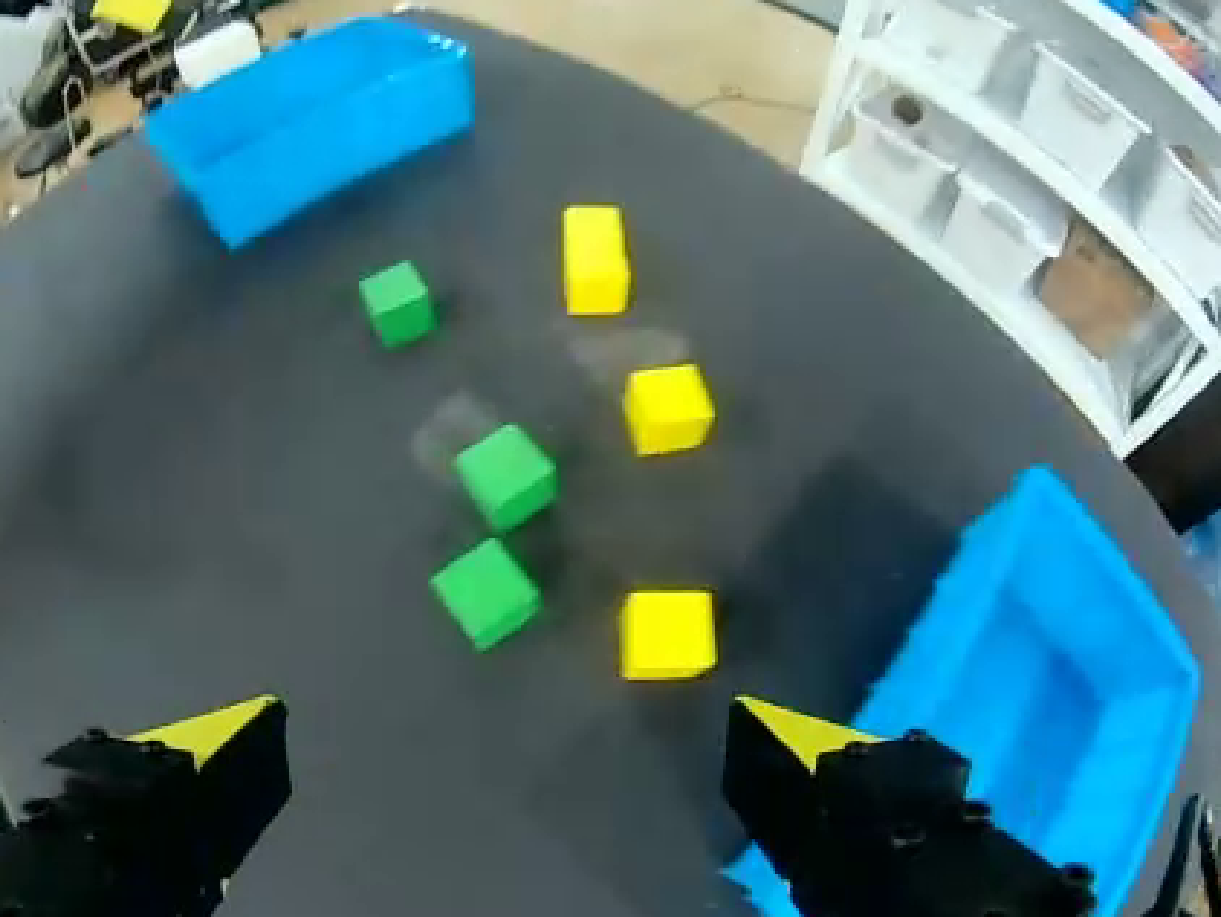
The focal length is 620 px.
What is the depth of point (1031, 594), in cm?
23.6
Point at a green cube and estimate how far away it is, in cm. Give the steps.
Position in the image: (487, 594)
Endpoints: (455, 617), (522, 567)
Apparent size = sqrt((522 - 455)**2 + (617 - 567)**2) = 84 px
True size ~ 3.3 cm
Distance from the camera = focal length * true size / apparent size = 620 * 3.3 / 84 = 24.4 cm
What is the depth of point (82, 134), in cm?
174.8
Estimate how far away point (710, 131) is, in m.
0.417
